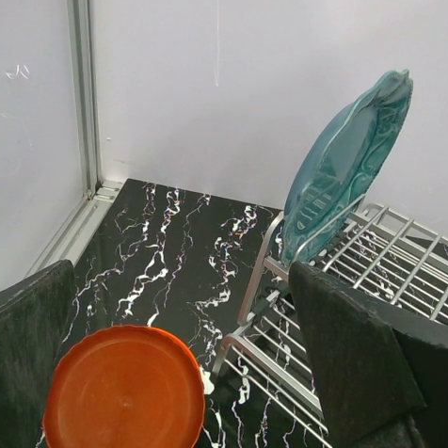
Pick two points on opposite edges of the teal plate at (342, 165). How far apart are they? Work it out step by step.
Actual size ≈ 17.9 cm
Opposite edges: (282, 258), (400, 72)
Size in pixels = √((400 - 282)² + (258 - 72)²) = 220 px
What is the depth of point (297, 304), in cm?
13.9
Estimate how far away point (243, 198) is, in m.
0.776
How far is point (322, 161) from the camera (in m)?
0.281
